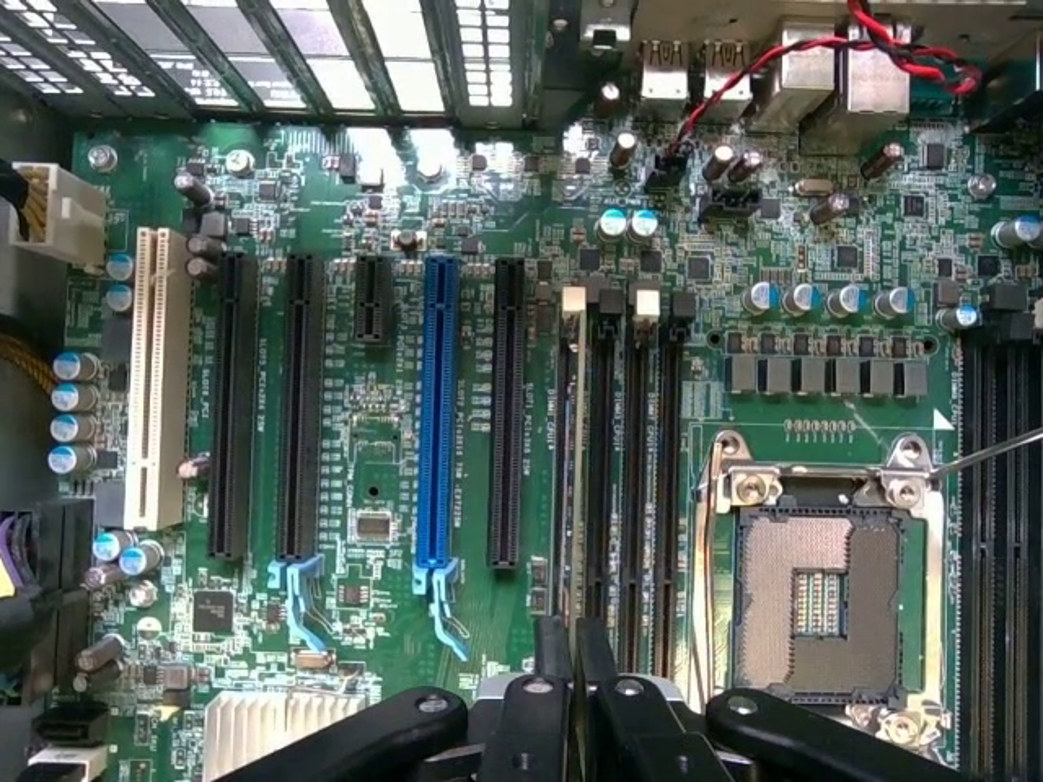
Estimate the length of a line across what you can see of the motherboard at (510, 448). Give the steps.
Real size ≈ 27.1 cm
Edges: (52, 453), (957, 444)
Apparent size = √((957 − 52)² + (453 − 444)²) = 905 px
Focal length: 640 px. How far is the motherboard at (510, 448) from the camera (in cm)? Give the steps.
Distance = focal length × real size ÷ apparent size = 640 × 27.1 ÷ 905 = 19.2 cm
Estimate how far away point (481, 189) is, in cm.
19.7
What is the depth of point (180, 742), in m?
0.191
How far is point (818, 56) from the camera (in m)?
0.169
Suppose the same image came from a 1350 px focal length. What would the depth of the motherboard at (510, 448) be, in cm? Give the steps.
Distance = focal length × real size ÷ apparent size = 1350 × 27.1 ÷ 905 = 40.4 cm
